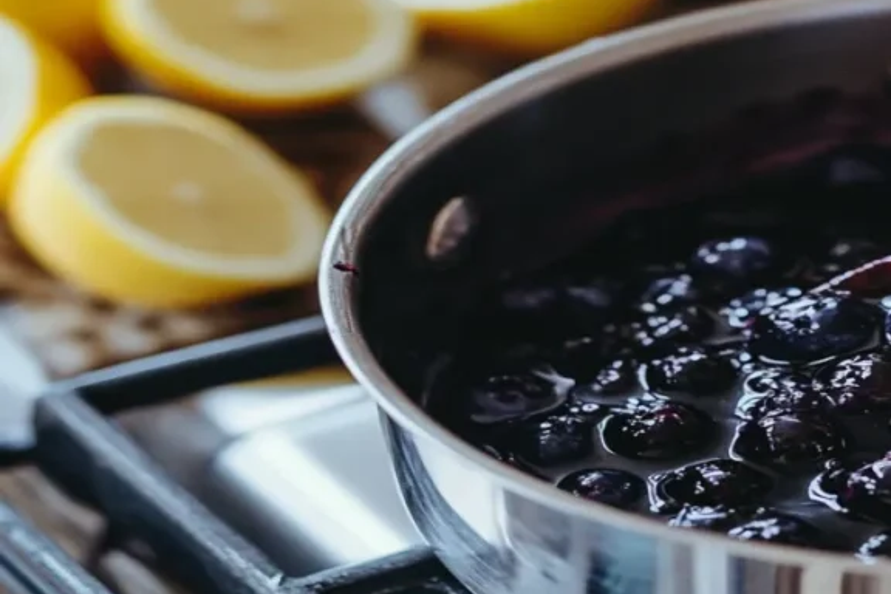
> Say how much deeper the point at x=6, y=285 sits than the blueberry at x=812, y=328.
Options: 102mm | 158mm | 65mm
102mm
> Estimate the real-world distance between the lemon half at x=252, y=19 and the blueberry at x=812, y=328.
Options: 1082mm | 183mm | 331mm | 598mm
183mm
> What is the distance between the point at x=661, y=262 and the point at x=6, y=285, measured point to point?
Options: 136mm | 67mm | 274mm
136mm
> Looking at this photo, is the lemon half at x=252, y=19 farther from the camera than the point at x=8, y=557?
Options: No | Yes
Yes
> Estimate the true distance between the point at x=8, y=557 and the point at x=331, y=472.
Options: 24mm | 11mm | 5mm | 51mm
51mm
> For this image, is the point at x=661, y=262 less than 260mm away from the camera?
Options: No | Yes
No
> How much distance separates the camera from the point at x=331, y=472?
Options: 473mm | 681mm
473mm
